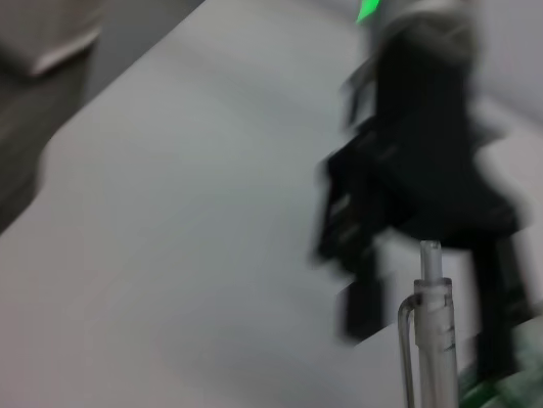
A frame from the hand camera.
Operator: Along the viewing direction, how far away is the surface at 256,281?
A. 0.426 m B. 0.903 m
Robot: A. 0.426 m
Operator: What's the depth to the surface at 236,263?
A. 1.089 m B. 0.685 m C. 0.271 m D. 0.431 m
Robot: D. 0.431 m
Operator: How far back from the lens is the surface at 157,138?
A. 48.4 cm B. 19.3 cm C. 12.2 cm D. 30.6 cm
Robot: A. 48.4 cm
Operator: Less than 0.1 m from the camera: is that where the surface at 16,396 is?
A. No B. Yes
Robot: A. No
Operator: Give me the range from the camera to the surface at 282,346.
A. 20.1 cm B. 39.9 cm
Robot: B. 39.9 cm
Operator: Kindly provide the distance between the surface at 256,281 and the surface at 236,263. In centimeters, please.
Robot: 1.9 cm.
